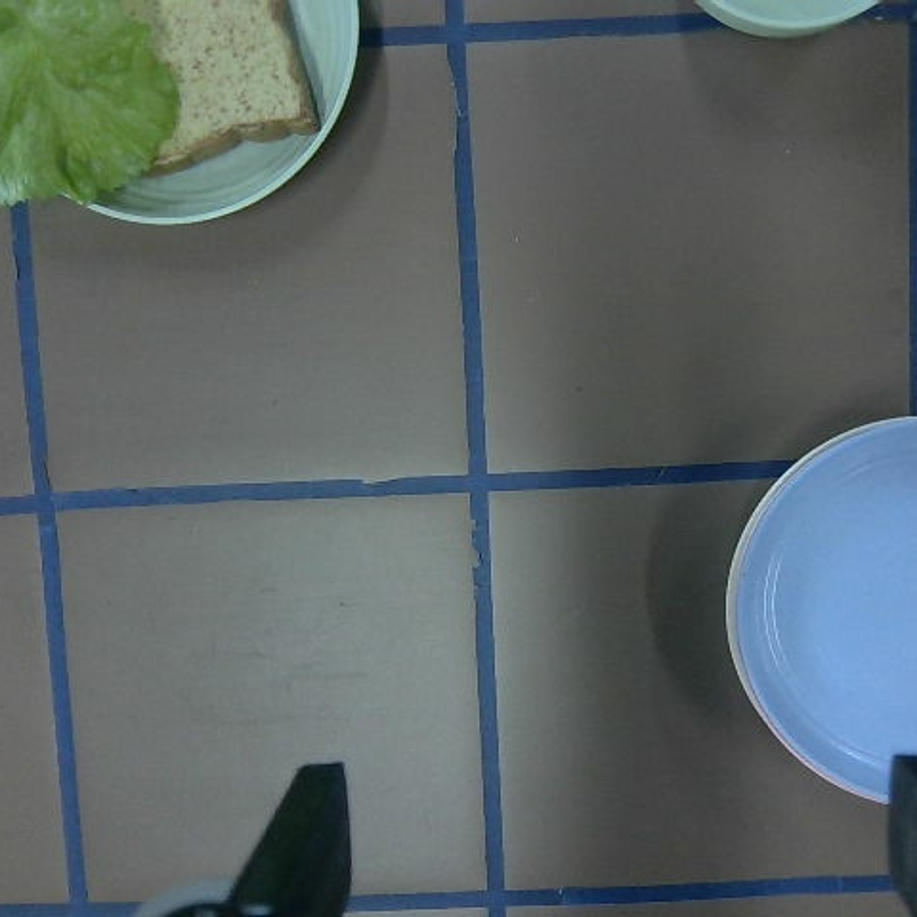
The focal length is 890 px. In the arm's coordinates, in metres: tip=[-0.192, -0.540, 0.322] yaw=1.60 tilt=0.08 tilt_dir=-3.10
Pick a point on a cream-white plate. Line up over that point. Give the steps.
Cream-white plate: at (235, 180)
Where the gripper would land: (572, 544)
Gap right in the image ≈ -0.175 m
Gap up in the image ≈ 0.201 m
Image right, in the arm's axes = (cos(yaw), sin(yaw)) = (cos(1.60), sin(1.60)) = (-0.029, 1.000)
Image up, in the arm's axes = (-sin(yaw), cos(yaw)) = (-1.000, -0.029)
Move = gap right * image right + gap up * image up = -0.175 * (-0.029, 1.000) + 0.201 * (-1.000, -0.029) = (-0.196, -0.181) m
New position = tip + move = (-0.192, -0.540) + (-0.196, -0.181) = (-0.388, -0.721) m
Distance to move = sqrt((-0.196)^2 + (-0.181)^2) = 0.267 m
Lined up before moving (within 0.02 m)? 0.267 >= 0.02, so no
